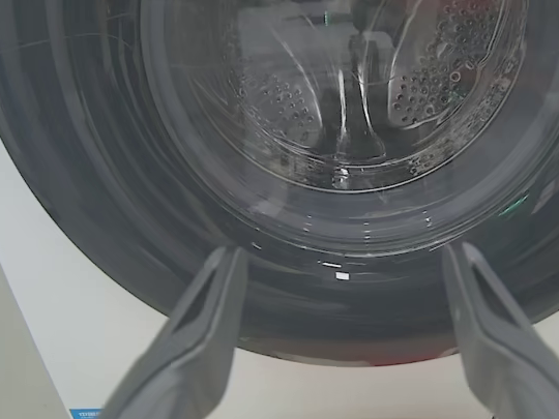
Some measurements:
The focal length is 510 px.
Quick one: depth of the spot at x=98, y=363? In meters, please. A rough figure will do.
0.49 m from the camera.

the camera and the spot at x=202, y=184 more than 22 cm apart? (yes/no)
Yes

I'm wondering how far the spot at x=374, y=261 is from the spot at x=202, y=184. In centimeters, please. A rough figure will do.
14 cm or so.

